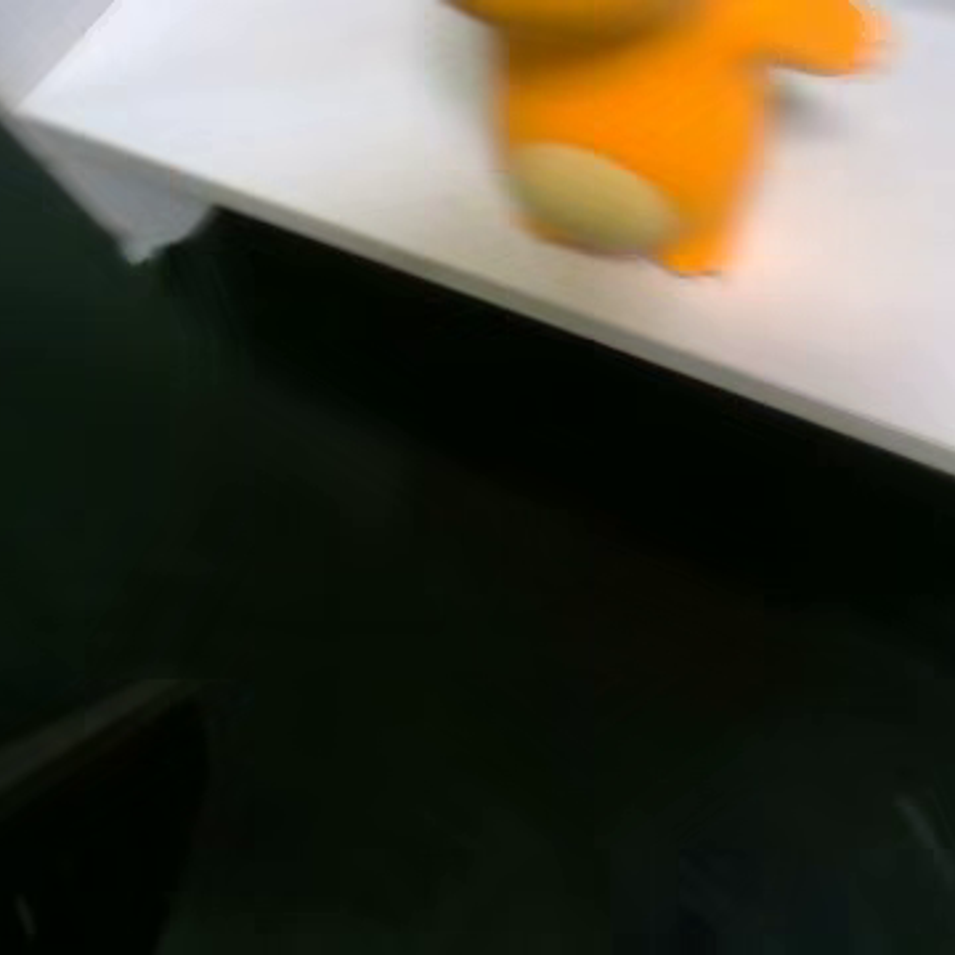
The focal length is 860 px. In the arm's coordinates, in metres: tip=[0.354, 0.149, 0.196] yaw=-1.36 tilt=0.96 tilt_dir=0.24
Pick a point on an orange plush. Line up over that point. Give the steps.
Orange plush: pixel (659, 107)
Where the gripper would land: (629, 889)
Error right in the picture ≈ 0.009 m
Error up in the picture ≈ 0.136 m
Picture right, in the arm's axes = (cos(yaw), sin(yaw)) = (cos(-1.36), sin(-1.36)) = (0.209, -0.978)
Picture up, in the arm's axes = (-sin(yaw), cos(yaw)) = (0.978, 0.209)
Move = error right × picture right + error up × picture up = 0.009 × (0.209, -0.978) + 0.136 × (0.978, 0.209) = (0.135, 0.020) m
Goal = tip + move = (0.354, 0.149) + (0.135, 0.020) = (0.489, 0.169) m
Distance to move = √(0.135² + 0.020²) = 0.136 m
Lined up before moving (within 0.02 m)? 0.136 ≥ 0.02, so no
